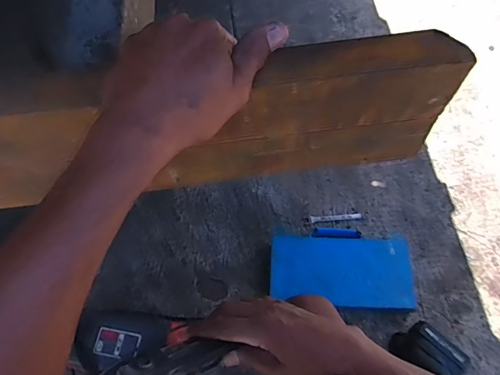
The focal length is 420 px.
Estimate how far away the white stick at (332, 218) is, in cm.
102.3
